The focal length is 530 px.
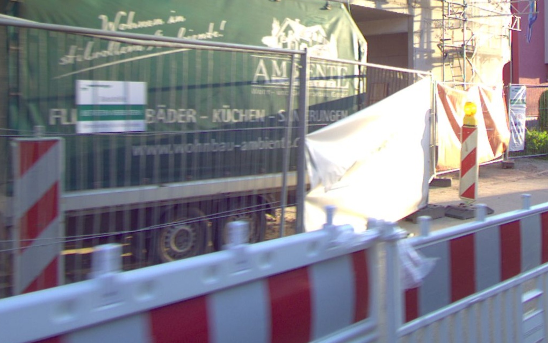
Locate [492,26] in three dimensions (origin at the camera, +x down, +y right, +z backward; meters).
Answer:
(-4.28, 6.76, -15.85)

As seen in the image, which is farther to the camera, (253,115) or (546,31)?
(546,31)

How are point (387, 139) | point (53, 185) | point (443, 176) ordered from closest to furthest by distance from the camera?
point (53, 185)
point (387, 139)
point (443, 176)

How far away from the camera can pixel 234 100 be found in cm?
492

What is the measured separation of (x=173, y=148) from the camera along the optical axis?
474 cm

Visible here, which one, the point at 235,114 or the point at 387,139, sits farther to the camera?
the point at 387,139

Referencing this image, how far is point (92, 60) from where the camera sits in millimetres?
4220

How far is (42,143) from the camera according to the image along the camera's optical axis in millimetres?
3589

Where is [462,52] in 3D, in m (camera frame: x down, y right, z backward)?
(-3.34, 5.55, -15.17)

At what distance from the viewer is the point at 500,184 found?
33.8 ft

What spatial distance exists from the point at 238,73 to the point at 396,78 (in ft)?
44.6

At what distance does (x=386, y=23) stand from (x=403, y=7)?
956 mm

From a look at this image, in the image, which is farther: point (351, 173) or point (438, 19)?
point (438, 19)

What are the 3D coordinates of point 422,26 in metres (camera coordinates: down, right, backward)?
(-4.22, 4.51, -15.64)

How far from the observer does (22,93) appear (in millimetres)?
3945

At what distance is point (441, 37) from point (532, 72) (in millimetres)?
11605

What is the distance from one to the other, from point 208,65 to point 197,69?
1.89 ft

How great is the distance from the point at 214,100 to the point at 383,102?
204 centimetres

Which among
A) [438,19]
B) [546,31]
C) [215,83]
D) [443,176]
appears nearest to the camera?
[215,83]

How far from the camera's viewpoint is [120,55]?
4320 millimetres

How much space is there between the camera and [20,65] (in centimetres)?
387

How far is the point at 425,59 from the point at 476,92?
15.1ft

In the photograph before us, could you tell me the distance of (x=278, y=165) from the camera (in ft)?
14.9
